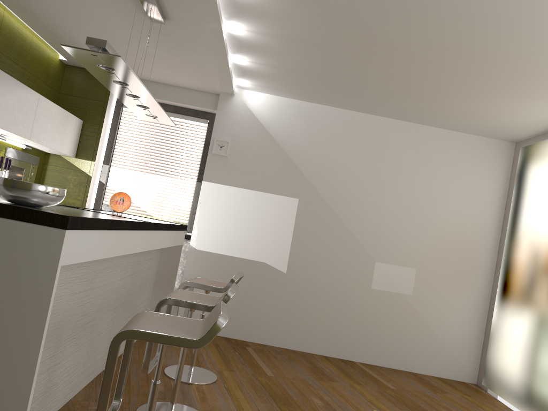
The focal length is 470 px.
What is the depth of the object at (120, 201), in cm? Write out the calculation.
Endpoints: (109, 202), (131, 202)
Actual size ~ 18.8 cm
Size in the image = 131 - 109 = 22 px
Distance from the camera = focal length * actual size / size in the image = 470 * 18.8 / 22 = 401.6 cm
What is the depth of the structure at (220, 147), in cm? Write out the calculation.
Endpoints: (212, 146), (228, 149)
Actual size ~ 17.6 cm
Size in the image = sqrt((228 - 212)**2 + (149 - 146)**2) = 16 px
Distance from the camera = focal length * actual size / size in the image = 470 * 17.6 / 16 = 517.0 cm
